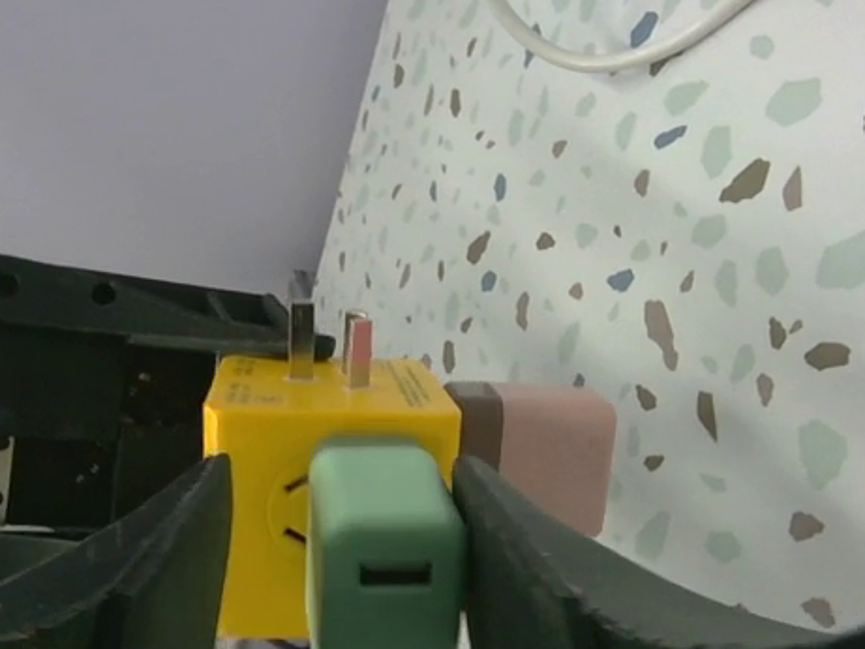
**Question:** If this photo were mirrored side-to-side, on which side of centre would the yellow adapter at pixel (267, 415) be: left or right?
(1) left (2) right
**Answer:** 2

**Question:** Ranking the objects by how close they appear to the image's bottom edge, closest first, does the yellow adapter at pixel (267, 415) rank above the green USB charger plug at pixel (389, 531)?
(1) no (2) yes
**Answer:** 1

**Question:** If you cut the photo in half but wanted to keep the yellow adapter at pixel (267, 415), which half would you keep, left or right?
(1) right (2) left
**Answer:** 2

